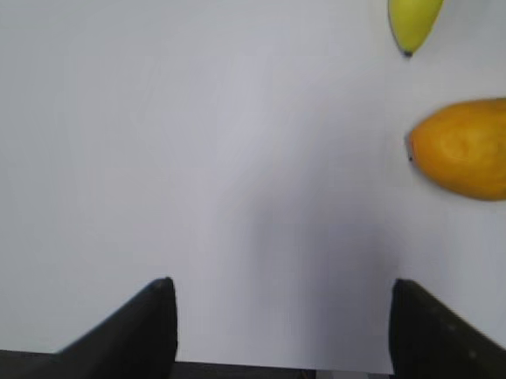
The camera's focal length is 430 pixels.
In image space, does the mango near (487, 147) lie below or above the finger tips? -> In the 2D image, the mango near (487, 147) is above the finger tips.
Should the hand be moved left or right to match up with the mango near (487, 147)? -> Right, as far as I can tell.
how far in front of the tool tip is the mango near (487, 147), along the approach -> 0.128 metres forward.
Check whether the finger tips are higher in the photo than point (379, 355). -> Yes.
